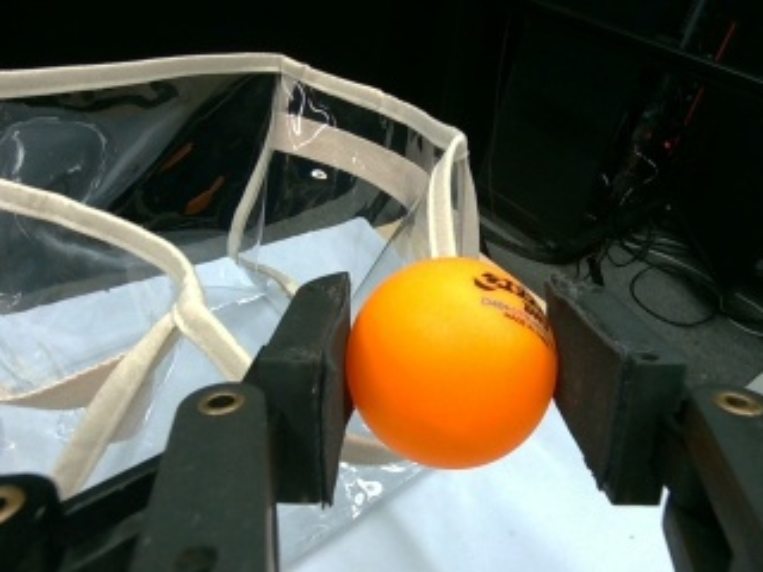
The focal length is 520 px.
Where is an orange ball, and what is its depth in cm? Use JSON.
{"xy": [451, 363], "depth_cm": 8.3}
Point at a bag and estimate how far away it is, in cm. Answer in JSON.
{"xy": [134, 194], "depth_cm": 31.2}
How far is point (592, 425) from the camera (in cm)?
8.0
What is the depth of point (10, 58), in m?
0.684
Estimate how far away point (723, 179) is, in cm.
153.9
